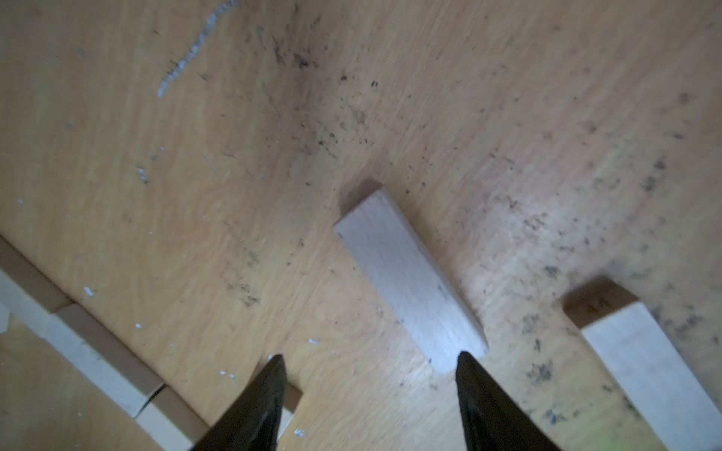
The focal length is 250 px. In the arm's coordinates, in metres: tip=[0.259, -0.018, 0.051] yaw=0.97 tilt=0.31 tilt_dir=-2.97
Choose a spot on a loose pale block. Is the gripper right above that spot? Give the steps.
Loose pale block: at (406, 280)
Going straight down, the gripper lands at: (384, 303)
Gap right in the picture ~ 0.012 m
Gap up in the picture ~ 0.020 m
Picture right, in the arm's axes = (cos(yaw), sin(yaw)) = (cos(0.97), sin(0.97)) = (0.565, 0.825)
Picture up, in the arm's axes = (-sin(yaw), cos(yaw)) = (-0.825, 0.565)
Move = gap right * picture right + gap up * picture up = 0.012 * (0.565, 0.825) + 0.020 * (-0.825, 0.565) = (-0.010, 0.021) m
New position = tip + move = (0.259, -0.018) + (-0.010, 0.021) = (0.249, 0.003) m
Distance to move = sqrt((-0.010)**2 + 0.021**2) = 0.023 m
Lined up (within 0.02 m)? 0.023 >= 0.02, so no
